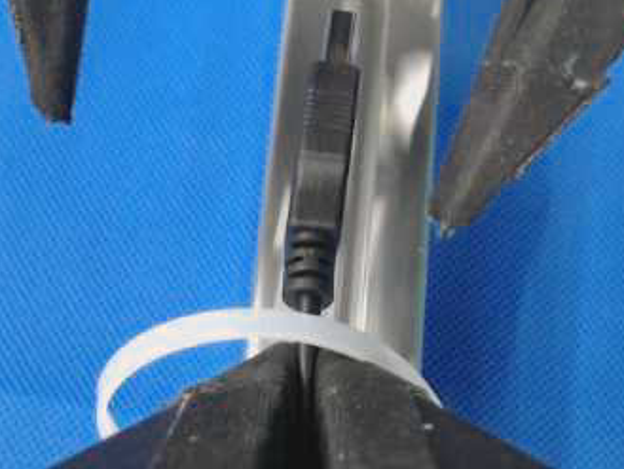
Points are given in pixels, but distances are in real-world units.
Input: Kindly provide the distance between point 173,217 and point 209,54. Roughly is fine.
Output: 4 centimetres or so.
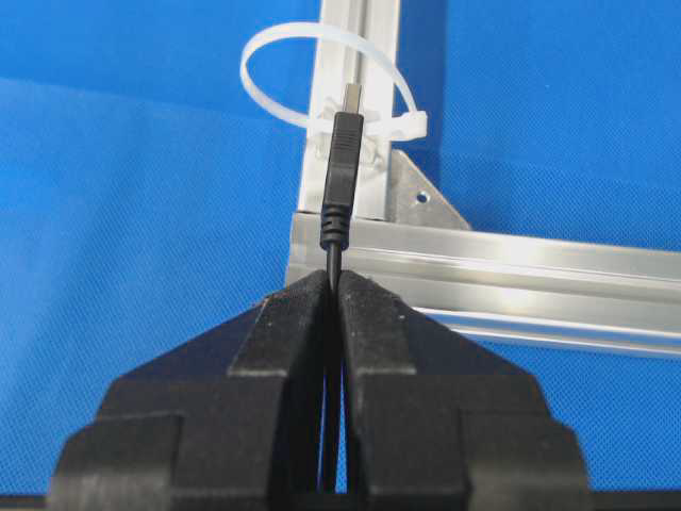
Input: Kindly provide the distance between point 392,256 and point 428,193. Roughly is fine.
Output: 3 centimetres or so.
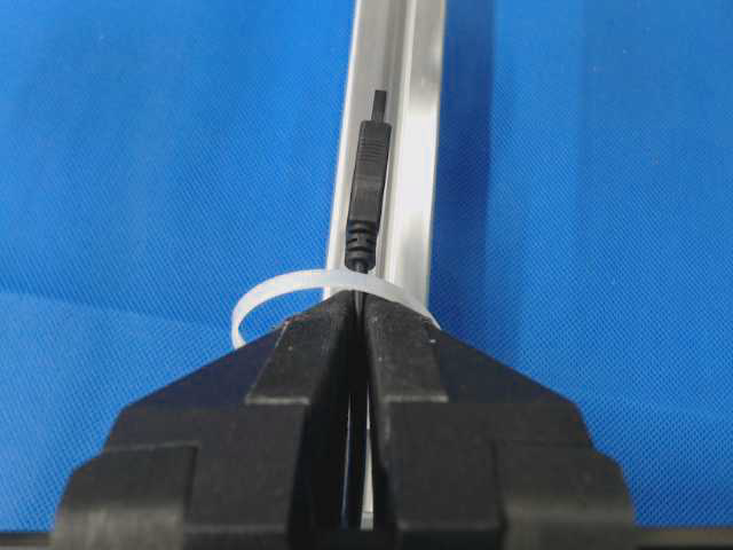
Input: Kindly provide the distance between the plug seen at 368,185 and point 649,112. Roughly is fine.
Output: 16 centimetres or so.
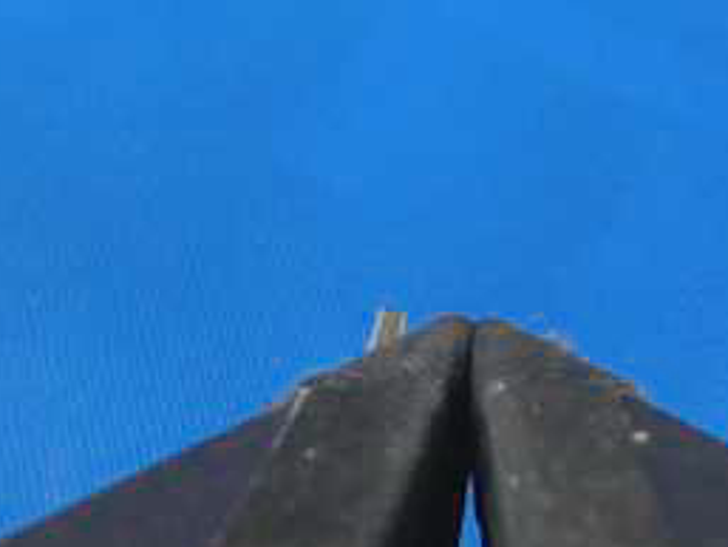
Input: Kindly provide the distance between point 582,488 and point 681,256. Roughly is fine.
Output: 21 centimetres or so.
